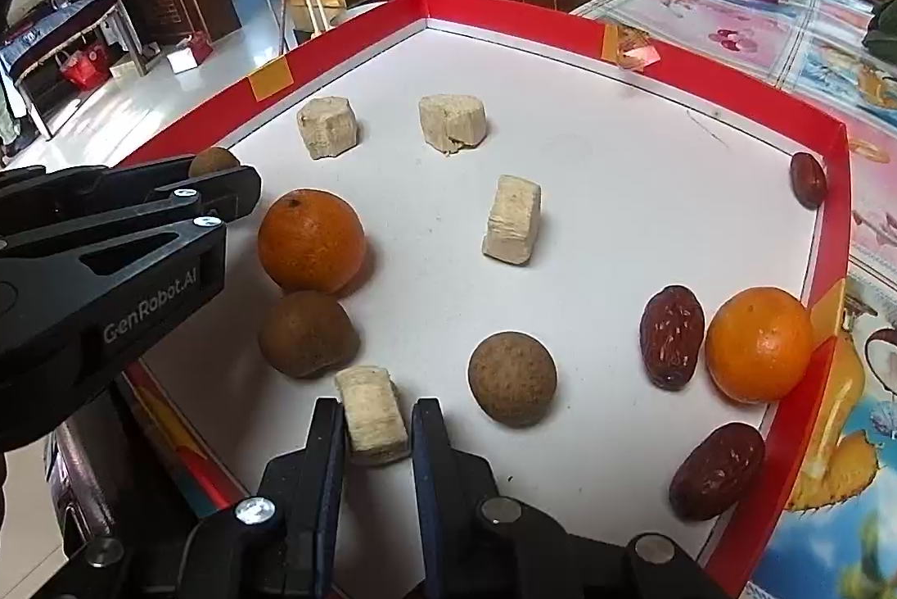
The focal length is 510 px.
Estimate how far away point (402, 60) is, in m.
0.274
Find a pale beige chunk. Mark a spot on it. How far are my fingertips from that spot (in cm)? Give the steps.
Where the fingertips would meet: pixel (380, 422), depth ≈ 12.9 cm
Pale beige chunk: pixel (516, 211), depth ≈ 14.6 cm
Forward = object depth − fingertip depth = 14.6 − 12.9 = 1.7 cm
Right of the fingertips ≈ 4.1 cm
Down from the fingertips ≈ -5.8 cm
Total distance = √(forward² + right² + down²) = √(1.7² + 4.1² + (-5.8)²) = 7.3 cm
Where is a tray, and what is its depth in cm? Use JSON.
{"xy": [661, 170], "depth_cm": 18.0}
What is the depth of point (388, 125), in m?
0.227
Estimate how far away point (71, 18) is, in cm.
258.7
